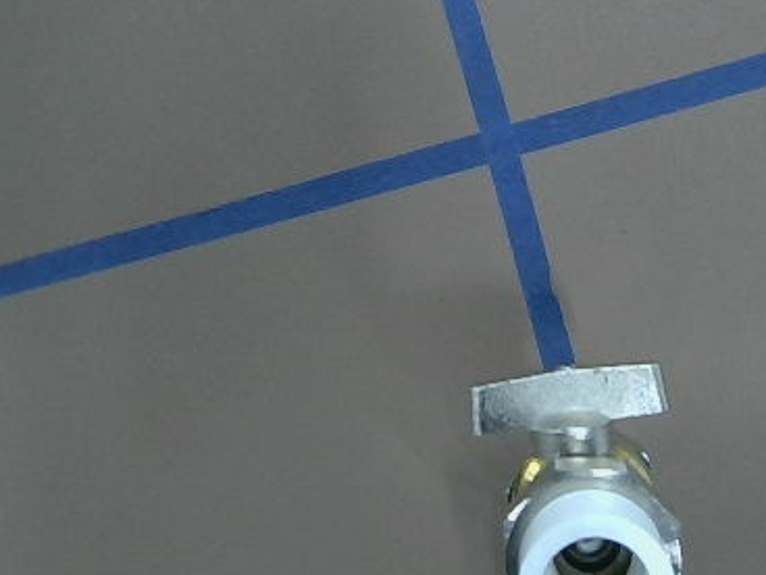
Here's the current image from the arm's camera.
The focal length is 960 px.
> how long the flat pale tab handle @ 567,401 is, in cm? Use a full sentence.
The longest visible dimension of the flat pale tab handle @ 567,401 is 4.8 centimeters.
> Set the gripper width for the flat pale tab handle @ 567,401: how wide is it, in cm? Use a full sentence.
In reality, the flat pale tab handle @ 567,401 is 1.2 centimeters wide.
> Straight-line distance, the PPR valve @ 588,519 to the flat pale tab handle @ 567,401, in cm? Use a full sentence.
The 3D distance between the PPR valve @ 588,519 and the flat pale tab handle @ 567,401 comes to 4.2 centimeters.
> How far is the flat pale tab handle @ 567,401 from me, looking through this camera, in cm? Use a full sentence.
In this image, the depth of the flat pale tab handle @ 567,401 is roughly 23.8 centimeters.
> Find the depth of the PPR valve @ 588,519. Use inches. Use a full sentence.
Seen from the camera, the PPR valve @ 588,519 lies at a depth of 7.9 inches.
